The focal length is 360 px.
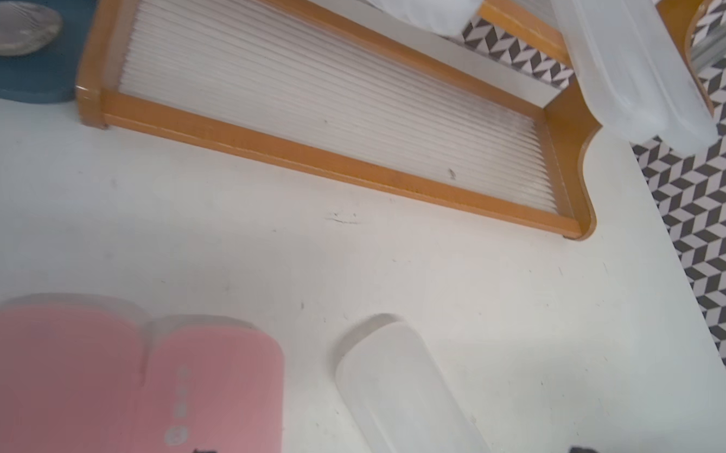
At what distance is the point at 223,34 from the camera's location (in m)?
0.326

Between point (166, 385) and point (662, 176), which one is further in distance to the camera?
point (662, 176)

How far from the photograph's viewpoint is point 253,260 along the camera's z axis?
264mm

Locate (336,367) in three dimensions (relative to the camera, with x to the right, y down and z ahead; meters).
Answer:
(-0.018, 0.096, 0.256)

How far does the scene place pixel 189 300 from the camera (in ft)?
0.769

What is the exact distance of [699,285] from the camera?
0.606 metres

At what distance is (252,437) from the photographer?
210mm

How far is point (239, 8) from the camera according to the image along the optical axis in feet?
1.136

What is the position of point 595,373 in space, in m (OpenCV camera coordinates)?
(0.249, 0.148, 0.376)

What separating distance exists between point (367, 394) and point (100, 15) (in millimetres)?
296

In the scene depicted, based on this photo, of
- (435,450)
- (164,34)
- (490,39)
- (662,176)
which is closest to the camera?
(435,450)

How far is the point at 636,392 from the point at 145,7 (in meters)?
0.592

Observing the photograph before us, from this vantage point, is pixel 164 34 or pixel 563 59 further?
pixel 164 34

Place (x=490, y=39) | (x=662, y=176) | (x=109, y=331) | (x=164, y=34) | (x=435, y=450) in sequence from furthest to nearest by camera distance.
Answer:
(x=662, y=176)
(x=490, y=39)
(x=164, y=34)
(x=435, y=450)
(x=109, y=331)

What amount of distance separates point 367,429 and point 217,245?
0.159 m

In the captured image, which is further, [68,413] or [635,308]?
[635,308]

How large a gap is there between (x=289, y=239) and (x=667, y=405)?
474 mm

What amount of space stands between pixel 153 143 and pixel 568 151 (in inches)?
18.07

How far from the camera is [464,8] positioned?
7.25 inches

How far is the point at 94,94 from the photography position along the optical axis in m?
0.233

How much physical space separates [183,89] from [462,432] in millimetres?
329

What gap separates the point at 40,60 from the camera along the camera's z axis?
0.825 feet

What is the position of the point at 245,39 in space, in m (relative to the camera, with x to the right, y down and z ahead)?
(-0.103, -0.153, 0.336)
